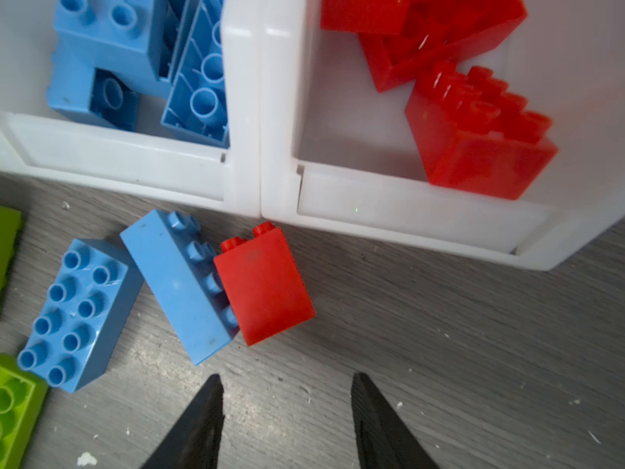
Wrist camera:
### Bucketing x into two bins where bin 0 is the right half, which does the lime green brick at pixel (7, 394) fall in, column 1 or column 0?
Column 1.

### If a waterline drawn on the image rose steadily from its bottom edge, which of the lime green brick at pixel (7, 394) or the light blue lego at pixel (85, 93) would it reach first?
The lime green brick.

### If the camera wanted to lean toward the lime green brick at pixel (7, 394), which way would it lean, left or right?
Left.

